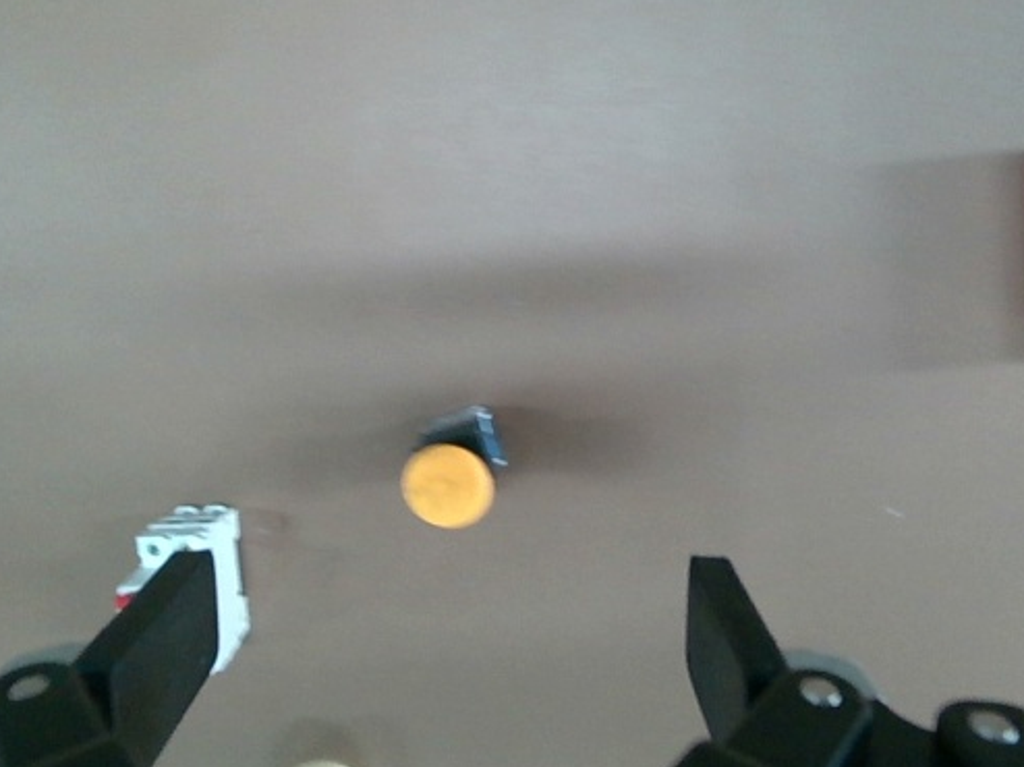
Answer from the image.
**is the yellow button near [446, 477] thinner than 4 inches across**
Yes.

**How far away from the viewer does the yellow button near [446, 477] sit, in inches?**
Approx. 14.3 inches.

